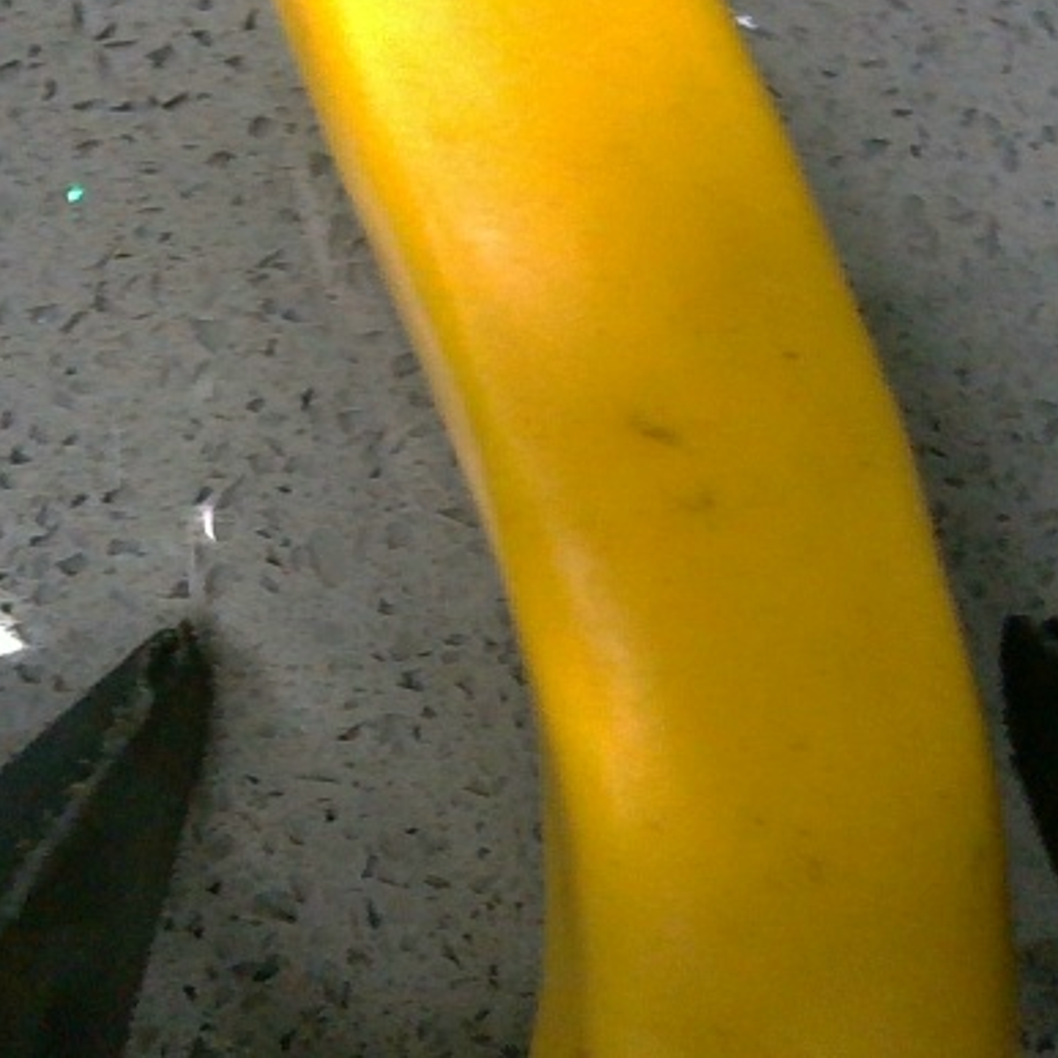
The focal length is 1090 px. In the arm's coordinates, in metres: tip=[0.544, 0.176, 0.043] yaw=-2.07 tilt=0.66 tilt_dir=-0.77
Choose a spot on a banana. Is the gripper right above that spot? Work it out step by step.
Banana: at (556, 157)
Spot straight below the gripper: (562, 659)
Gap right in the picture ≈ -0.008 m
Gap up in the picture ≈ 0.039 m
Picture right, in the arm's axes = (cos(yaw), sin(yaw)) = (cos(-2.07), sin(-2.07)) = (-0.479, -0.878)
Picture up, in the arm's axes = (-sin(yaw), cos(yaw)) = (0.878, -0.479)
Move = gap right × picture right + gap up × picture up = -0.008 × (-0.479, -0.878) + 0.039 × (0.878, -0.479) = (0.038, -0.012) m
Goal = tip + move = (0.544, 0.176) + (0.038, -0.012) = (0.582, 0.164) m
Length of the move = √(0.038² + (-0.012)²) = 0.040 m
Lined up (within 0.02 m)? 0.040 ≥ 0.02, so no
